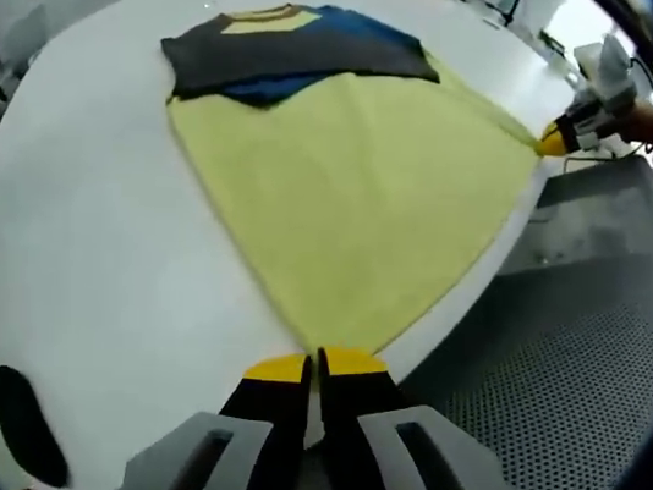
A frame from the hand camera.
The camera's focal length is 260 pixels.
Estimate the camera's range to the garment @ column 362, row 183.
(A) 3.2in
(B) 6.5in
B
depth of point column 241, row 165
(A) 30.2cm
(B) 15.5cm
B
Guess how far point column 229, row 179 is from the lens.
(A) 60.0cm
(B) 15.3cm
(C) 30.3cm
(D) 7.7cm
B
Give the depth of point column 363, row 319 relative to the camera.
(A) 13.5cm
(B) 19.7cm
A
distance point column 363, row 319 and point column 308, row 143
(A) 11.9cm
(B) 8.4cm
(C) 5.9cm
A
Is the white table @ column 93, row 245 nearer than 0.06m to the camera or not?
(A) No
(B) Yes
A
